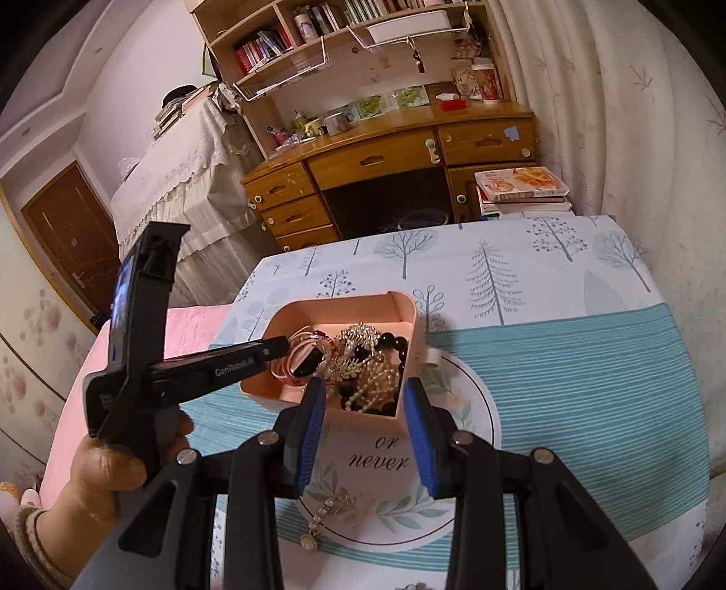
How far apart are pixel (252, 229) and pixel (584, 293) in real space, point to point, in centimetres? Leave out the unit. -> 135.3
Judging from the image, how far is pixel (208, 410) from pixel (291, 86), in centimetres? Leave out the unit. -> 155.6
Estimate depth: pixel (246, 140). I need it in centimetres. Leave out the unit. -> 110.7
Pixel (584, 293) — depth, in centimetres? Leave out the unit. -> 24.1
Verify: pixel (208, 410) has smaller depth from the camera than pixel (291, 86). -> yes
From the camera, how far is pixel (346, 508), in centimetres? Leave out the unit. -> 19.2
